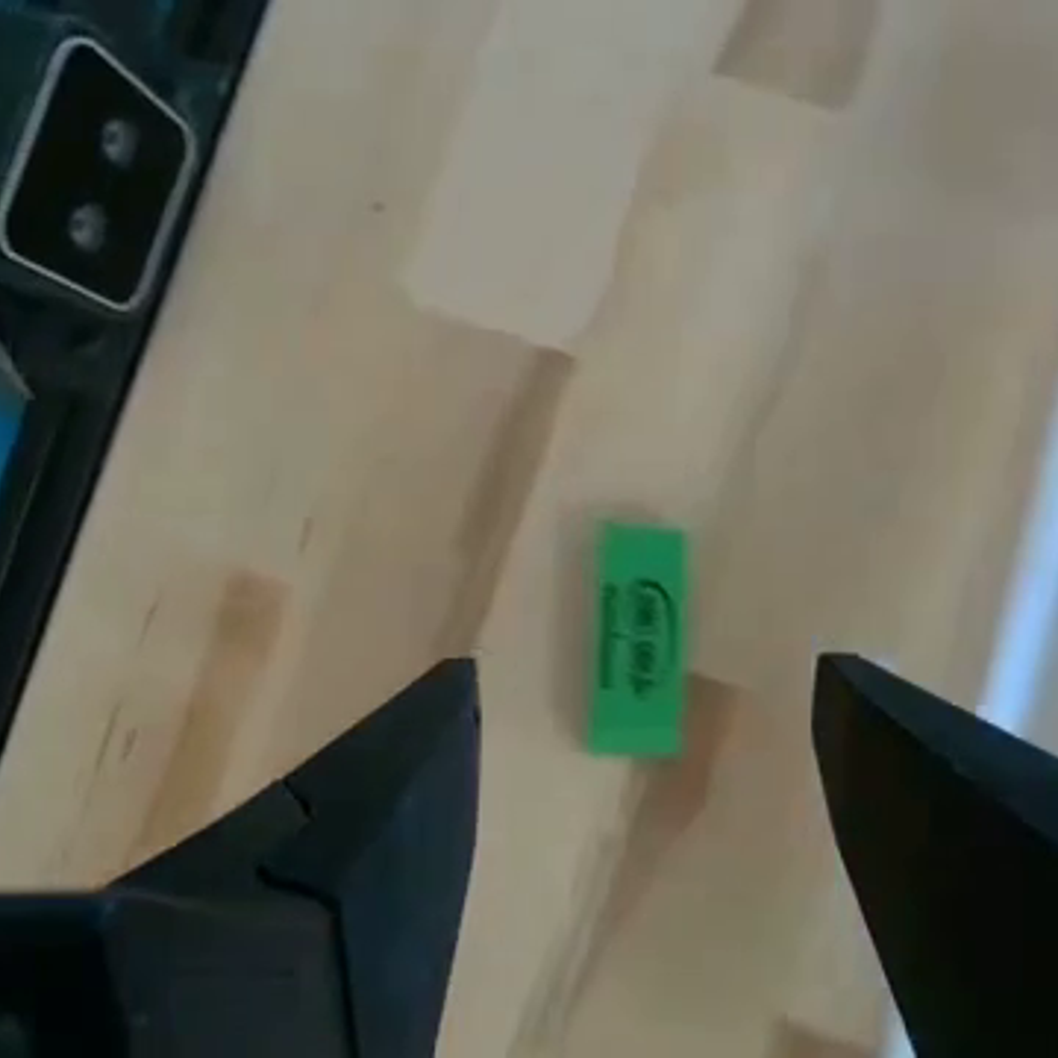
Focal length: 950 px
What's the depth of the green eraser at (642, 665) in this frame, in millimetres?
around 201 millimetres
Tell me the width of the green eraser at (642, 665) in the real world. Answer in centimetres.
around 2 centimetres
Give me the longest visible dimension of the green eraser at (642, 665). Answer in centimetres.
around 5 centimetres
